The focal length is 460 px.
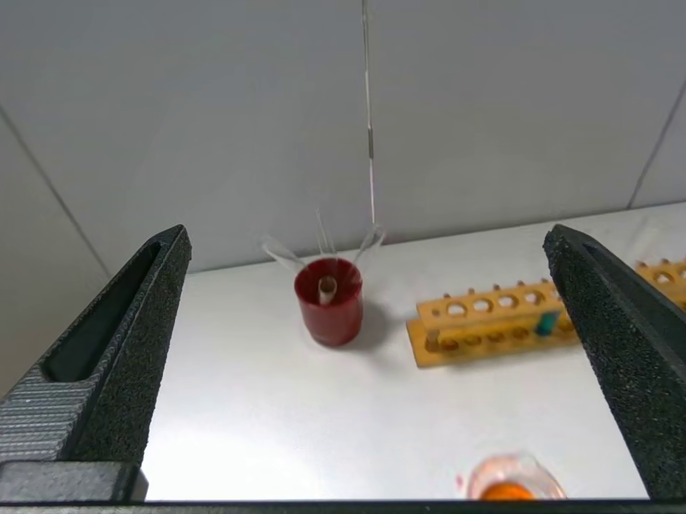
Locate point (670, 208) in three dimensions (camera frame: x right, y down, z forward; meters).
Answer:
(0.503, -0.075, 0.712)

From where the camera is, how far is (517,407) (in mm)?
518

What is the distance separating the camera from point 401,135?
23.41 inches

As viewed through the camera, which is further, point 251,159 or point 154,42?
point 251,159

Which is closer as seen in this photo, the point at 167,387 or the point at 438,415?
the point at 438,415

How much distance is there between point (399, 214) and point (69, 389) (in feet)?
2.062

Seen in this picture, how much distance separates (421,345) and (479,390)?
85 mm

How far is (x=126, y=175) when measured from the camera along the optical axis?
582mm

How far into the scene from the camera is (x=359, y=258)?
701 mm

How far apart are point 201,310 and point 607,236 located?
60.3 centimetres

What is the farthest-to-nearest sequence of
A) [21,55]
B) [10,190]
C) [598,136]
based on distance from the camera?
[598,136] → [10,190] → [21,55]

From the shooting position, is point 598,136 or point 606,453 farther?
point 598,136

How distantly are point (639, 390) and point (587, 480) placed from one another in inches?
18.19

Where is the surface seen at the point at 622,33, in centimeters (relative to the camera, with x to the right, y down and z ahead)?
(32.1, -25.7, 53.0)

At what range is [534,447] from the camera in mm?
486

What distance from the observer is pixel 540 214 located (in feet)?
2.333

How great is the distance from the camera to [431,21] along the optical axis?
50.2 cm

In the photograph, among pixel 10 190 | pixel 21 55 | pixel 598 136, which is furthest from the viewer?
pixel 598 136

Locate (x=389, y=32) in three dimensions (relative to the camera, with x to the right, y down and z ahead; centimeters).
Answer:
(5.1, -24.7, 50.5)

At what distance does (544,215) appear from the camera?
715 millimetres

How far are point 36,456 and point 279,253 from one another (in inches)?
25.51

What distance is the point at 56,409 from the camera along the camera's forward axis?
70 millimetres

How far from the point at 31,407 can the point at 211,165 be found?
552 millimetres
